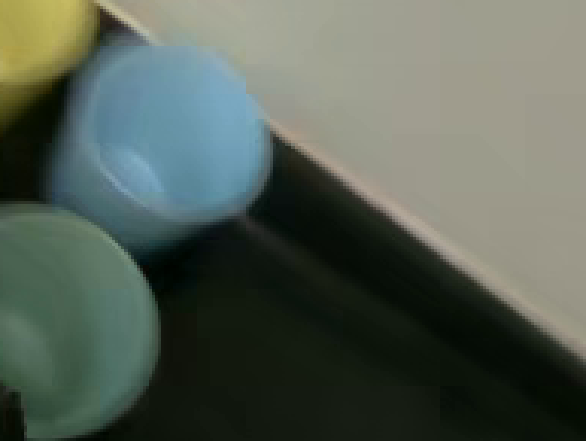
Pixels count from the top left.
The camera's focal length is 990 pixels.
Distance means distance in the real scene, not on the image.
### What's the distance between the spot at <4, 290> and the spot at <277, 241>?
Somewhere around 15.9cm.

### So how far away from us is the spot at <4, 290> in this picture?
Roughly 36.6cm from the viewpoint.

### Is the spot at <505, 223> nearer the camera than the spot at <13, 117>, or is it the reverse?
Should be the spot at <13, 117>.

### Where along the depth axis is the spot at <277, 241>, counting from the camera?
It's roughly 49.4cm from the lens.

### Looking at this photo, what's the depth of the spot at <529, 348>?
It's roughly 51.2cm from the lens.

